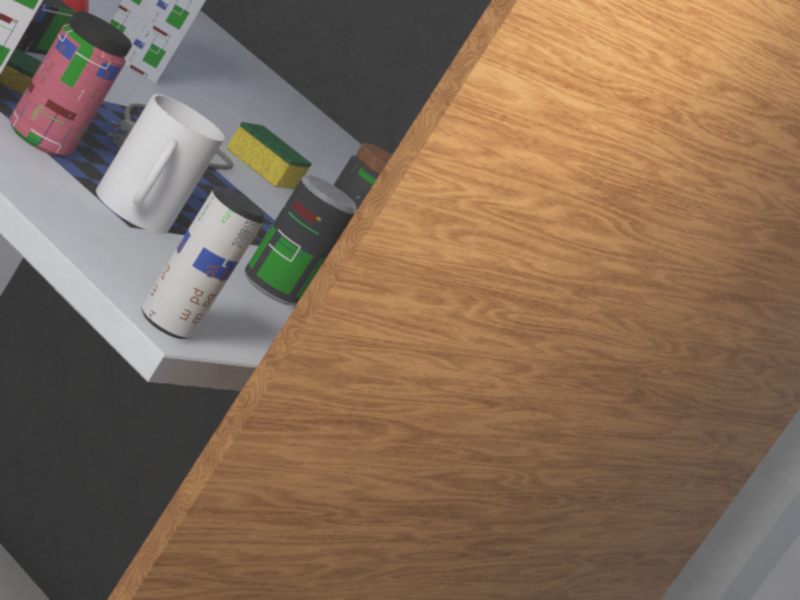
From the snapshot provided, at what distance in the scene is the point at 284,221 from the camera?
2019mm

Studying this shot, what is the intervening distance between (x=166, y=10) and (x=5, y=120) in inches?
20.46

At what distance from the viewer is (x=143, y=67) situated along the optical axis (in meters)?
2.540

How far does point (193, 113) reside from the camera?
6.678 ft

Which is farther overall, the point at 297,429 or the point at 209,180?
the point at 209,180

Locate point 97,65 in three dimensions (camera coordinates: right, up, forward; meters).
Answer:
(-0.303, 0.235, 1.992)

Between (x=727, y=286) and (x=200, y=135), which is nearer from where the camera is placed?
(x=200, y=135)

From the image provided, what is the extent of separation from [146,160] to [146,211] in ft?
0.170

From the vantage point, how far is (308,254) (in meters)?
2.018

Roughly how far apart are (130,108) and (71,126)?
1.100 feet

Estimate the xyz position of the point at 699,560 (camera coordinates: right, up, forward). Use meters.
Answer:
(0.473, -0.411, 3.145)

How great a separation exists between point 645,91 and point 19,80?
73.2cm

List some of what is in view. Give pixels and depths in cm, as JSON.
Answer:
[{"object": "jar", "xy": [70, 84], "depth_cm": 199.5}, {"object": "can", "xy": [300, 240], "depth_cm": 201.1}]

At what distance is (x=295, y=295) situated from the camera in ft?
6.688

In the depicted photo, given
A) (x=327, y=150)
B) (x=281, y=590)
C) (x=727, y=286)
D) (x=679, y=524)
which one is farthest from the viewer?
(x=327, y=150)

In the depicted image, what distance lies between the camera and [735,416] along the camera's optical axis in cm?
242.7

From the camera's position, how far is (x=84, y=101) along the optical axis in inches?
79.01

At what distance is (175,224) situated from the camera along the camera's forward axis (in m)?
2.067
